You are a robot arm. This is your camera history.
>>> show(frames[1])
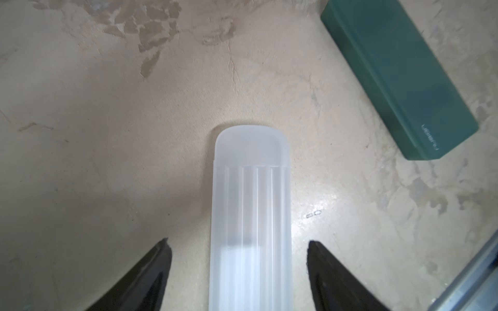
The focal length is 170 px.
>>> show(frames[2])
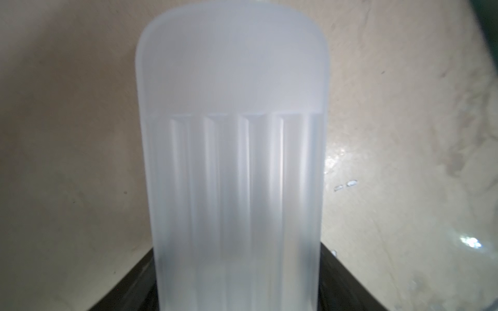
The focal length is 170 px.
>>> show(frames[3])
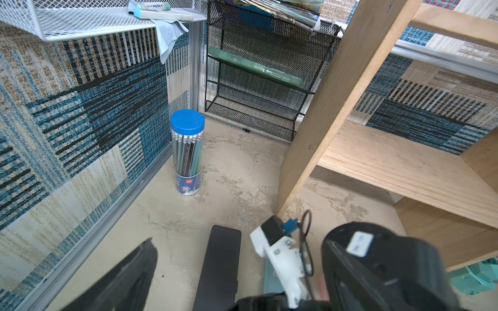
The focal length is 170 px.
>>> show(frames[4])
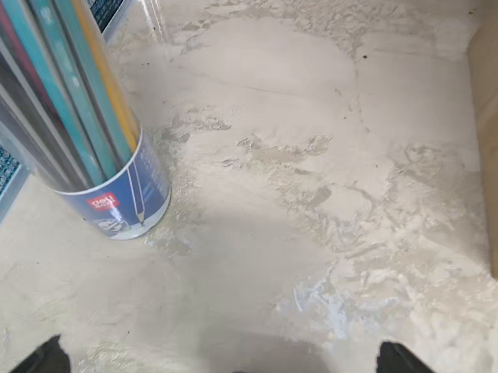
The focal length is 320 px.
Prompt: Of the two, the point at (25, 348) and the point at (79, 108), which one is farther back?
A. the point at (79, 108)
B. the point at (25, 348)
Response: B

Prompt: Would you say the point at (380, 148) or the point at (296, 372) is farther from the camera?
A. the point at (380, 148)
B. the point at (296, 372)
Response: A

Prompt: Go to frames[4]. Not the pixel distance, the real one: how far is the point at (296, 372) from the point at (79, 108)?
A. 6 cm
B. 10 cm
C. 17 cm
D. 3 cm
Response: C

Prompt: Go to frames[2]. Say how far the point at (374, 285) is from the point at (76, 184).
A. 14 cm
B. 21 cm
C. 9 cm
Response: B

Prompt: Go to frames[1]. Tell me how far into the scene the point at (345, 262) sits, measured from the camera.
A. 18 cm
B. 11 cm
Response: A

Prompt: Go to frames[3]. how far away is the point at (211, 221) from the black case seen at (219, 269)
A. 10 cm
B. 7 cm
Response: A

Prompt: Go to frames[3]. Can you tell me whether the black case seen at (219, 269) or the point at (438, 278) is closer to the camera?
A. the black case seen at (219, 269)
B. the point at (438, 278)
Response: B

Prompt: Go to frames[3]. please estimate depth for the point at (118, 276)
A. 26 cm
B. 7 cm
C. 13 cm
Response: B

